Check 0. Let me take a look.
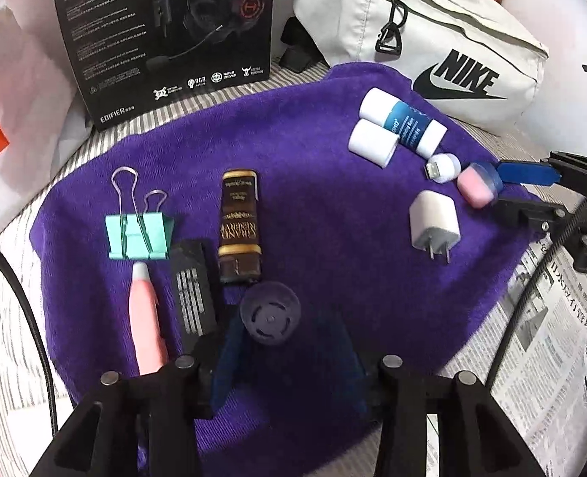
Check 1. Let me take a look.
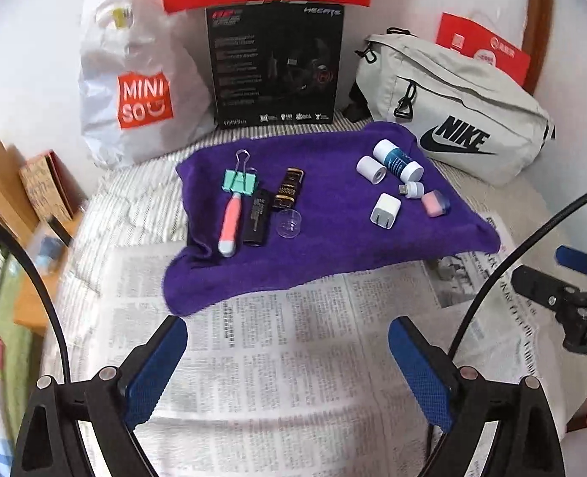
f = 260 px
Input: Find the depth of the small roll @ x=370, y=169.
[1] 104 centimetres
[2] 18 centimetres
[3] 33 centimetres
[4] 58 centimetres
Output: 3
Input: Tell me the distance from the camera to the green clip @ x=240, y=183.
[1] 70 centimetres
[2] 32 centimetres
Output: 2
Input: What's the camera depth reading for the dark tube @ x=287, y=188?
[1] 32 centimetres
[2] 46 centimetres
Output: 1
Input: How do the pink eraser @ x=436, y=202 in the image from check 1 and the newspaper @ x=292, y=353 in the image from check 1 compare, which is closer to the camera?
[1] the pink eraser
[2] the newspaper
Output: 2
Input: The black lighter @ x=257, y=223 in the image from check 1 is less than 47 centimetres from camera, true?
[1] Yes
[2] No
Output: 1
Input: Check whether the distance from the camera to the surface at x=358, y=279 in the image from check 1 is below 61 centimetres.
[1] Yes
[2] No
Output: 1
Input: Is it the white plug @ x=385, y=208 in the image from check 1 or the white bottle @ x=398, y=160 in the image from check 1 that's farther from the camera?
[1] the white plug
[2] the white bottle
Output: 2
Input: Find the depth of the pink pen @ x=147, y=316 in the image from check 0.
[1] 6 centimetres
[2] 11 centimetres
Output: 2
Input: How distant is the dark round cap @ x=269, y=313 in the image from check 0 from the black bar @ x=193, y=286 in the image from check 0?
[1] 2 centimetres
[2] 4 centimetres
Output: 2
